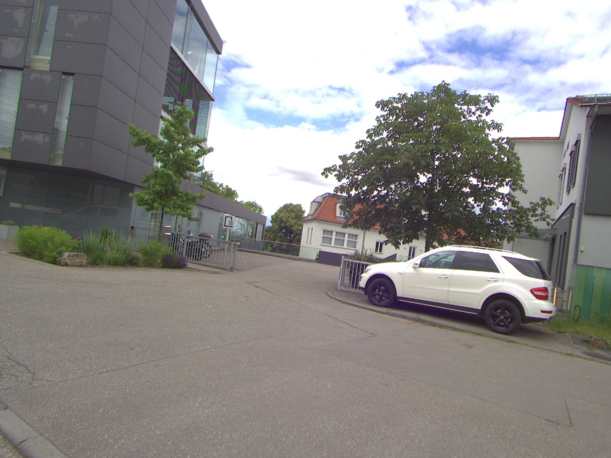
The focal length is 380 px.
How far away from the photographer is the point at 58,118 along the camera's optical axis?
14.0 metres

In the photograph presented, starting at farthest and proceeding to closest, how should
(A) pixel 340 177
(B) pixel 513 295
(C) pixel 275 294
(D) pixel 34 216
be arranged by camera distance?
(D) pixel 34 216
(A) pixel 340 177
(C) pixel 275 294
(B) pixel 513 295

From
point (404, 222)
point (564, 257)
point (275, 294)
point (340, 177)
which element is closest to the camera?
point (275, 294)

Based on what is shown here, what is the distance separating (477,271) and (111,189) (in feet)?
50.8

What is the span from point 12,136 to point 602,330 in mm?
20066

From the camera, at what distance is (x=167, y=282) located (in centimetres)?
947

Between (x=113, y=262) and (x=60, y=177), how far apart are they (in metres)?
8.41

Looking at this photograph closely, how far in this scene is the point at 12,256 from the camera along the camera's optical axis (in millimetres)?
10151

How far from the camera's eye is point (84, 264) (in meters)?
10.3

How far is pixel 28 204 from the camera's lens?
57.3ft

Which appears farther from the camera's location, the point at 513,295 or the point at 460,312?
the point at 460,312

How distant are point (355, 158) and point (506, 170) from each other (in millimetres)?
4503

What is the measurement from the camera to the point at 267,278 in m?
14.3

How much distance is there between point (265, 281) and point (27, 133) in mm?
9927

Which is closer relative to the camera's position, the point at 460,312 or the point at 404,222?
the point at 460,312

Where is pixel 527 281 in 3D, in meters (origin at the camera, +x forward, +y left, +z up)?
(7.81, -4.80, -1.09)

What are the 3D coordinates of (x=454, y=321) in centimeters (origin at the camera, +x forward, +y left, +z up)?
(850, -347, -208)

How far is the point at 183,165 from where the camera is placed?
12.9 m

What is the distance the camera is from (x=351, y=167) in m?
13.6

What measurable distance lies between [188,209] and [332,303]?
6147mm

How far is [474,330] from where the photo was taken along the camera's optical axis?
793cm

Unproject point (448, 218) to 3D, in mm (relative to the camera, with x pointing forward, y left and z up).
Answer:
(12477, -4852, 352)

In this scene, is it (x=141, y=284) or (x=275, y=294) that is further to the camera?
(x=275, y=294)
